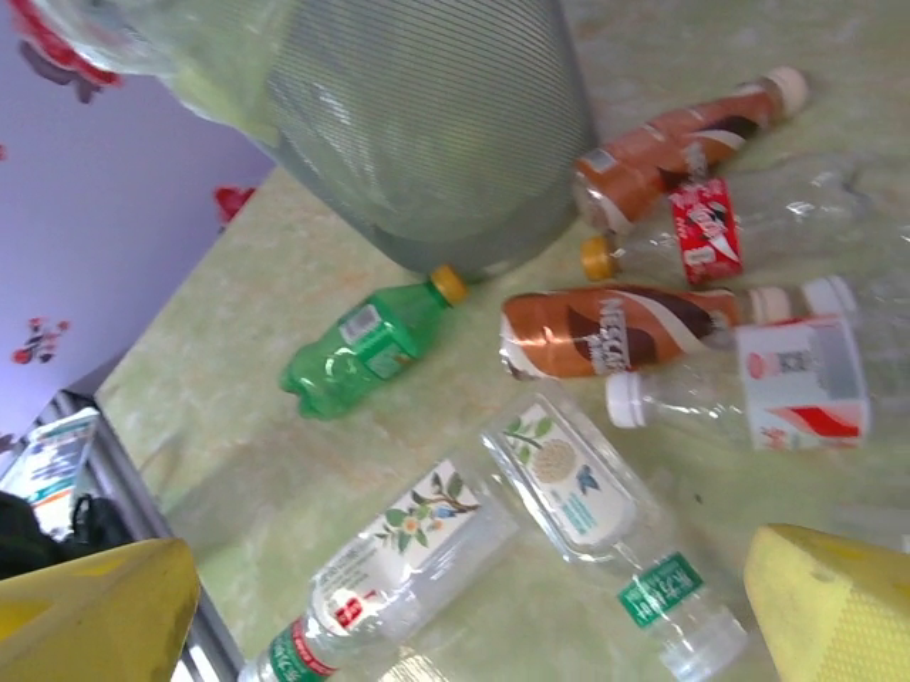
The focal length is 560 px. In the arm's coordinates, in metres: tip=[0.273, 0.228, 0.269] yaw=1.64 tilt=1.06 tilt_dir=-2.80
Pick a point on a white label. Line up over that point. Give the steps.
White label: at (801, 370)
Where the gripper would land: (676, 637)
Offset right in the image ≈ 0.085 m
Offset up in the image ≈ 0.106 m
Image right, in the arm's axes = (cos(yaw), sin(yaw)) = (cos(1.64), sin(1.64)) = (-0.069, 0.998)
Image up, in the arm's axes = (-sin(yaw), cos(yaw)) = (-0.998, -0.069)
Move = offset right × image right + offset up × image up = 0.085 × (-0.069, 0.998) + 0.106 × (-0.998, -0.069) = (-0.112, 0.078) m
Target = tip + move = (0.273, 0.228) + (-0.112, 0.078) = (0.161, 0.306) m
Length of the move = √((-0.112)² + 0.078²) = 0.136 m
Lined up before moving (within 0.02 m)? 0.136 ≥ 0.02, so no
